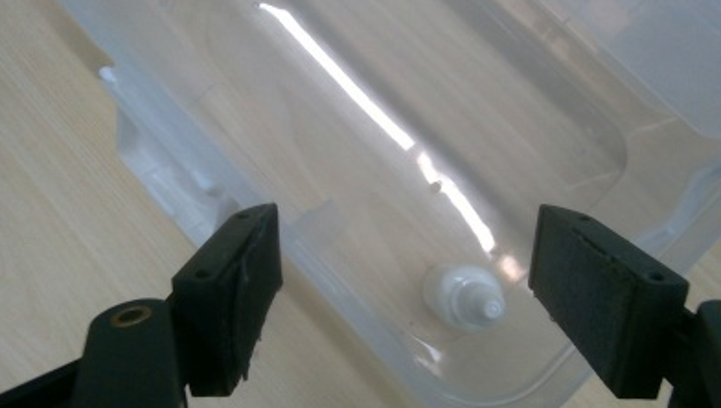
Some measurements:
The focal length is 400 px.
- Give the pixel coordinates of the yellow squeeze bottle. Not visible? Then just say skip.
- skip
